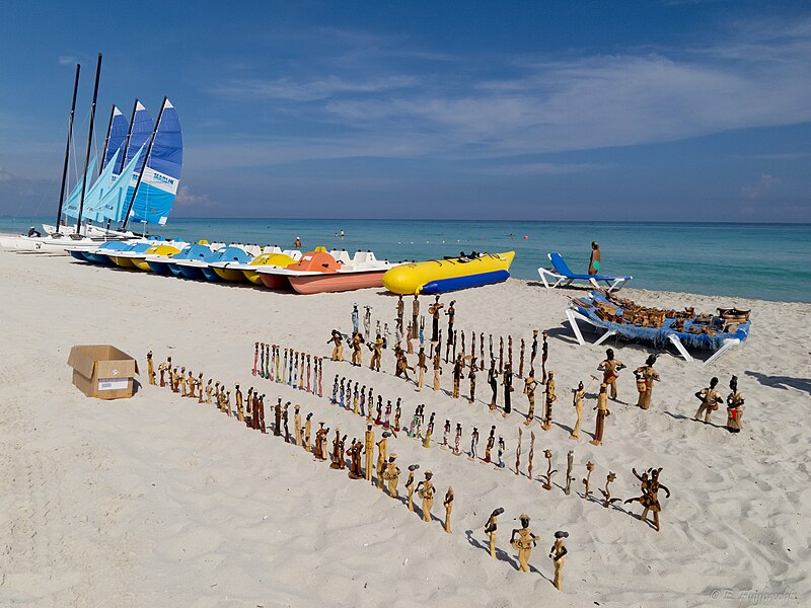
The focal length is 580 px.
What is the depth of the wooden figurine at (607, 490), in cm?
601.6
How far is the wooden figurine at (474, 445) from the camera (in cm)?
695.7
